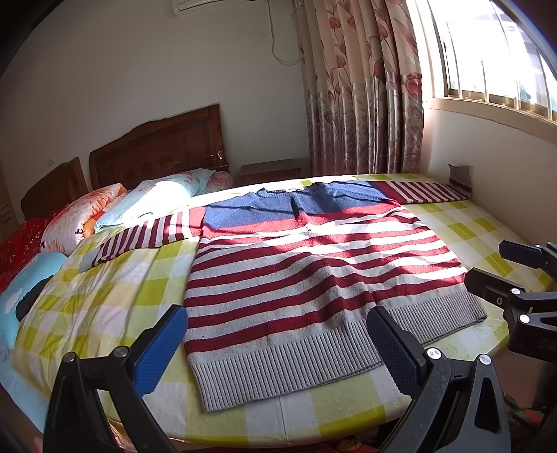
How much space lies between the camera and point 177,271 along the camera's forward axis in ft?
0.96

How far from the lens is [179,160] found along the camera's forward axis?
5.309ft

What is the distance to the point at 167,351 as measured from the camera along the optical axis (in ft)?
0.26

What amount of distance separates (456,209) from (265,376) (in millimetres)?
509

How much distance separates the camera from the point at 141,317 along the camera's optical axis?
216 millimetres

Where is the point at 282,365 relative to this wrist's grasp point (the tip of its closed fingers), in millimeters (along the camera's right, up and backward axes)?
(5, -70, -28)

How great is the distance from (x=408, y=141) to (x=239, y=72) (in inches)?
61.55

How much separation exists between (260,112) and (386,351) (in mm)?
1886

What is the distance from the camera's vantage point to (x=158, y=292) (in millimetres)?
255

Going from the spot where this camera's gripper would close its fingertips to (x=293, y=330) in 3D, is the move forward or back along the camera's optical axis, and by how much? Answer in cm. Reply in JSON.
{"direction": "forward", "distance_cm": 5.6}

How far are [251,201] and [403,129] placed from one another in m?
0.56

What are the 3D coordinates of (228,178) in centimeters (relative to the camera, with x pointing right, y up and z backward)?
(-37.3, 47.2, -155.8)

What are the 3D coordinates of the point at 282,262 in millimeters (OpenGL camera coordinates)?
(7, -27, -269)

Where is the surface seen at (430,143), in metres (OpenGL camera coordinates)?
(0.513, 0.326, -0.525)

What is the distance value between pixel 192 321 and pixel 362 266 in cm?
20.7

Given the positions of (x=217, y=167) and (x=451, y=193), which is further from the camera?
(x=217, y=167)

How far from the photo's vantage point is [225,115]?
5.138ft

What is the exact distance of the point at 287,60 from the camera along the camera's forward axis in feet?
4.39

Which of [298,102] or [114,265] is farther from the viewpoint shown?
[298,102]

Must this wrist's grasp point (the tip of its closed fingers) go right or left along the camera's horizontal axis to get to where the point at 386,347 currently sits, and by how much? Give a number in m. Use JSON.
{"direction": "right", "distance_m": 0.049}

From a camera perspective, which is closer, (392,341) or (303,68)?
(392,341)

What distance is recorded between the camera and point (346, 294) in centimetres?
20.8

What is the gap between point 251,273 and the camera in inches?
10.24

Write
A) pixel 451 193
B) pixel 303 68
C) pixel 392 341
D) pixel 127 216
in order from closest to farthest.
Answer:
1. pixel 392 341
2. pixel 451 193
3. pixel 127 216
4. pixel 303 68

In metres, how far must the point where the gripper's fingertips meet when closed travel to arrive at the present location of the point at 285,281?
0.12

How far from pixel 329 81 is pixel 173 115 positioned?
1329mm

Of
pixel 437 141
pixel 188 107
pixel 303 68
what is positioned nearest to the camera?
pixel 437 141
